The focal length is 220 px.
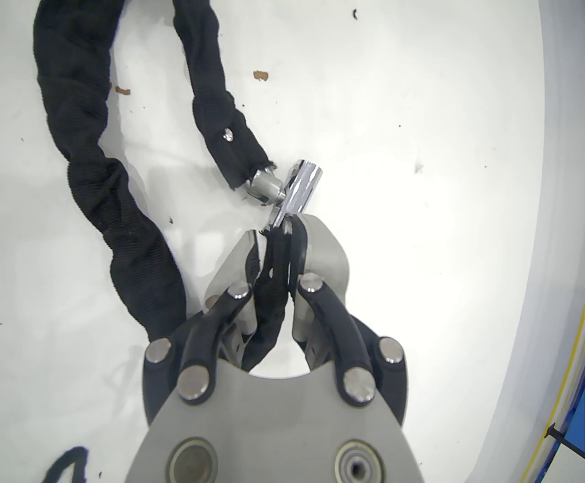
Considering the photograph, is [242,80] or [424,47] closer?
[242,80]

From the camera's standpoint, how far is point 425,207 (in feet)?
0.598

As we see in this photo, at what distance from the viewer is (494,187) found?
7.98 inches

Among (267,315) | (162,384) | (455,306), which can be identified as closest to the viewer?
(162,384)

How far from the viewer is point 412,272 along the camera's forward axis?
0.189m

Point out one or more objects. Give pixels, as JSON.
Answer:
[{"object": "chain lock", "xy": [77, 137]}]

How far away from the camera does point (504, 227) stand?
214 mm

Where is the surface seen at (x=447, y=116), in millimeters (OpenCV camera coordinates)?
(132, -100, 176)

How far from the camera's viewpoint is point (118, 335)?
13.0cm

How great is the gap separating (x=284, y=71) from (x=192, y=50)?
0.056 meters

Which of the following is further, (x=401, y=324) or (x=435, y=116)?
(x=401, y=324)

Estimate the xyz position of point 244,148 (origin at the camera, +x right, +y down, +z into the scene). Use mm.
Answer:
(-25, -47, 118)

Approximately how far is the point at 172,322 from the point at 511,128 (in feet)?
1.095

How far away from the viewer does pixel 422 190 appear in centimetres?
17.9

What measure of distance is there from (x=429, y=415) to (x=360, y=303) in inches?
7.04

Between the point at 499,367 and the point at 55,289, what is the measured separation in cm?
43.4

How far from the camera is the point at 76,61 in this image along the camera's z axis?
9.0 centimetres

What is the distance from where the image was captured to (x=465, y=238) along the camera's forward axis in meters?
0.201
